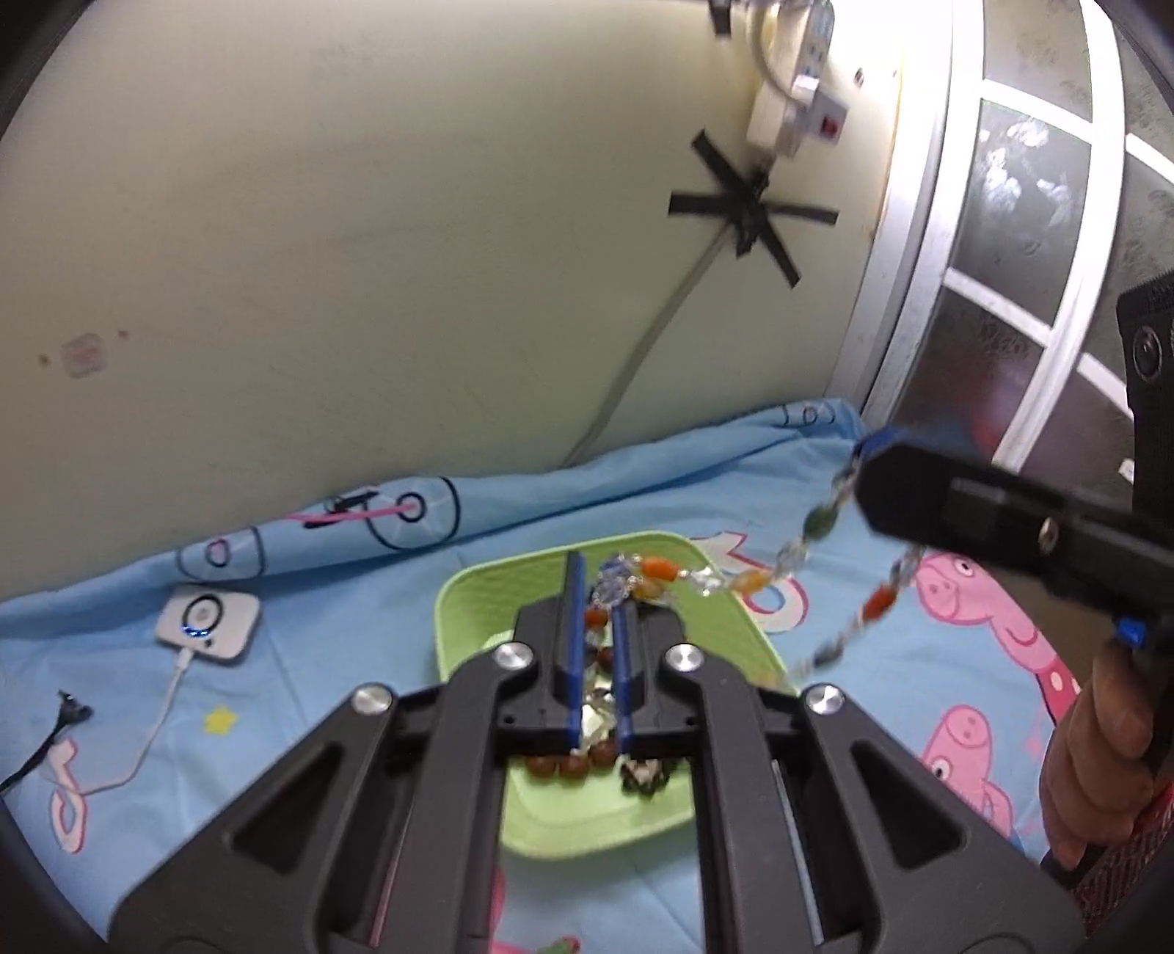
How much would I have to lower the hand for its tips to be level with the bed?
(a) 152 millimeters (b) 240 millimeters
(a) 152 millimeters
